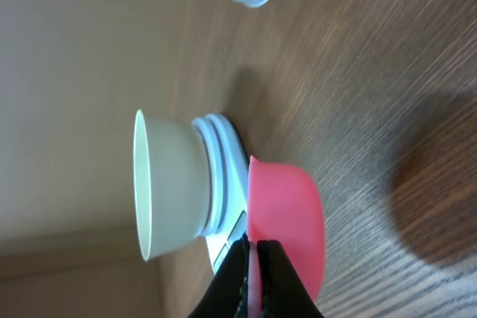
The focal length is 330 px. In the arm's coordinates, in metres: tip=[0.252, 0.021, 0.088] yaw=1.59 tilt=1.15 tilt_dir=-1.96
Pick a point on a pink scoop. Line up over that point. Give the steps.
Pink scoop: pixel (285, 203)
Spot straight below the gripper: (471, 211)
Offset right in the picture ≈ -0.034 m
Offset up in the picture ≈ 0.004 m
Picture right, in the arm's axes = (cos(yaw), sin(yaw)) = (cos(1.59), sin(1.59)) = (-0.019, 1.000)
Picture up, in the arm's axes = (-sin(yaw), cos(yaw)) = (-1.000, -0.019)
Move = offset right × picture right + offset up × picture up = -0.034 × (-0.019, 1.000) + 0.004 × (-1.000, -0.019) = (-0.003, -0.034) m
New position = tip + move = (0.252, 0.021) + (-0.003, -0.034) = (0.249, -0.013) m
Distance to move = √((-0.003)² + (-0.034)²) = 0.034 m
Already lined up (within 0.02 m)? 0.034 ≥ 0.02, so no
